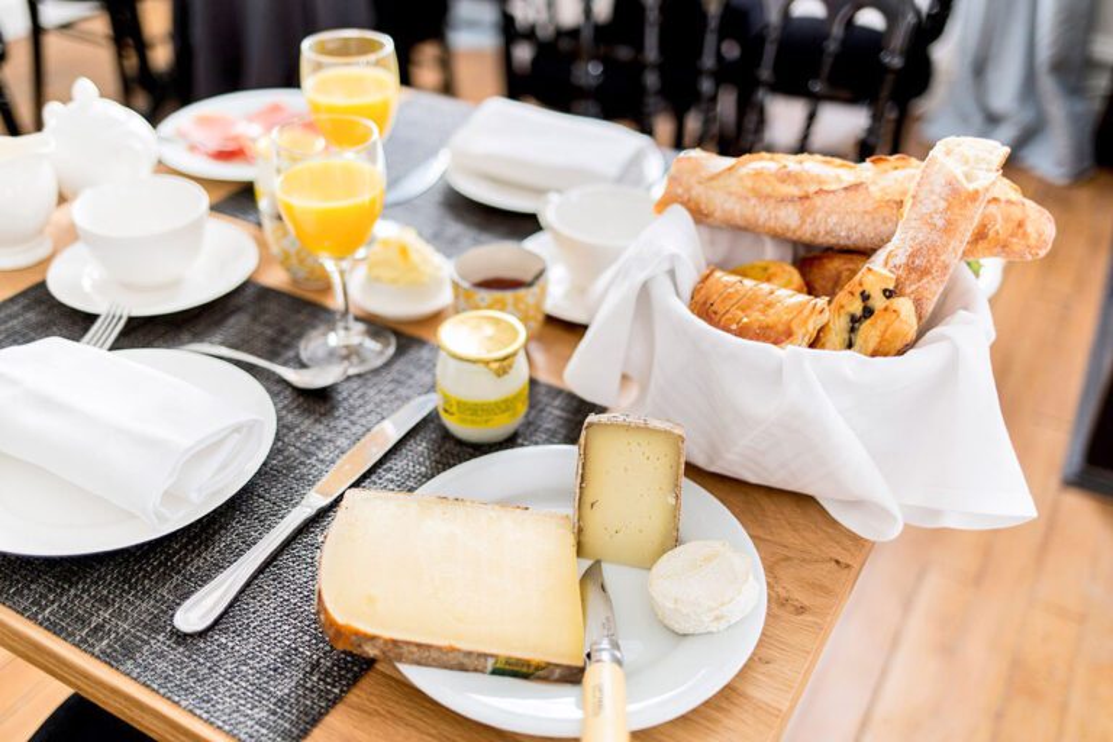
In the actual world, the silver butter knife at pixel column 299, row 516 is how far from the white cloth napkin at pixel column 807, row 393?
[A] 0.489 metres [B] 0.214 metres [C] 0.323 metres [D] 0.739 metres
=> [C]
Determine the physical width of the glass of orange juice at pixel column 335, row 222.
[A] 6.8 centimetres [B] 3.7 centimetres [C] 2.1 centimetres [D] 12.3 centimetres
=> [A]
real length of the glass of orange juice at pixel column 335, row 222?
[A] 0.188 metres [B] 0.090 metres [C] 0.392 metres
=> [A]
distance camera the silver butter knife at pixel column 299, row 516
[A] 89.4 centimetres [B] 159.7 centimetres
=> [A]
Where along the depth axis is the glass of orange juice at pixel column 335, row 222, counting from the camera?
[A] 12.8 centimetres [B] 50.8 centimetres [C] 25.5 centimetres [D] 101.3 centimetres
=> [D]
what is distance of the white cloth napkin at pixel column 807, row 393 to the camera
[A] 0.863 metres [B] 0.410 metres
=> [A]
